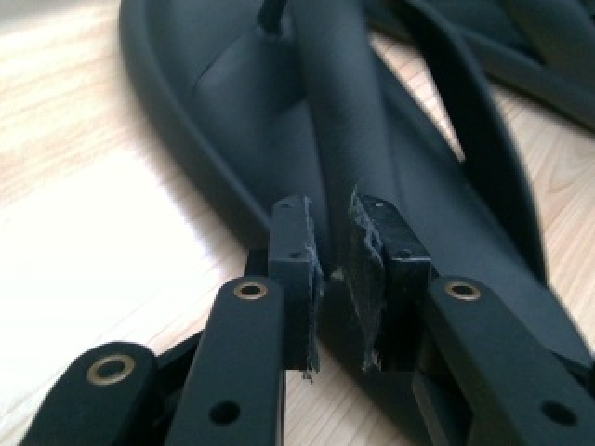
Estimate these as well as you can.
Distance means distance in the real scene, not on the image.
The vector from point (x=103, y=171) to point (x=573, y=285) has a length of 238 millimeters.
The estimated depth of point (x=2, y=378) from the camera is 117 millimeters.
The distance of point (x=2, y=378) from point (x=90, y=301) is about 31 millimeters.
